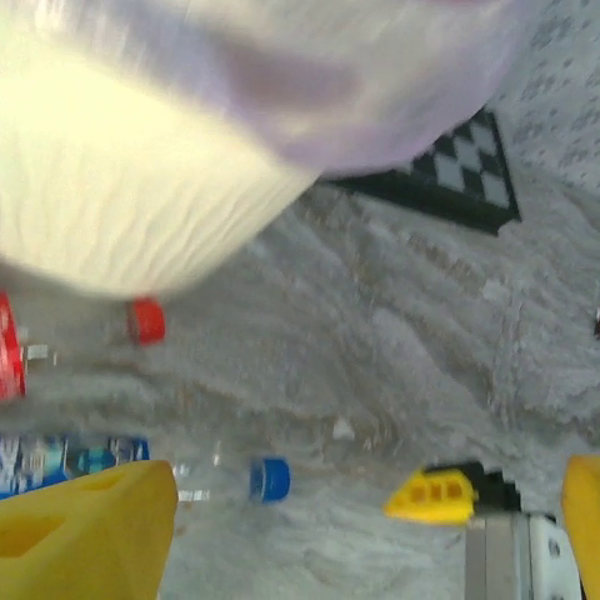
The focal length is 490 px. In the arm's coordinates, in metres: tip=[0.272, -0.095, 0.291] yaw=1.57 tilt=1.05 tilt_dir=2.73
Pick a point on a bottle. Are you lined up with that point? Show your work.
Bottle: pixel (19, 336)
Spot straight below the gripper: (111, 530)
Error right in the image: about -0.074 m
Error up in the image: about 0.089 m
Image right, in the arm's axes = (cos(yaw), sin(yaw)) = (cos(1.57), sin(1.57)) = (0.001, 1.000)
Image up, in the arm's axes = (-sin(yaw), cos(yaw)) = (-1.000, 0.001)
Move = error right * image right + error up * image up = -0.074 * (0.001, 1.000) + 0.089 * (-1.000, 0.001) = (-0.089, -0.074) m
Goal = tip + move = (0.272, -0.095) + (-0.089, -0.074) = (0.183, -0.169) m
Distance to move = sqrt((-0.089)^2 + (-0.074)^2) = 0.116 m
Lined up (within 0.02 m)? 0.116 >= 0.02, so no
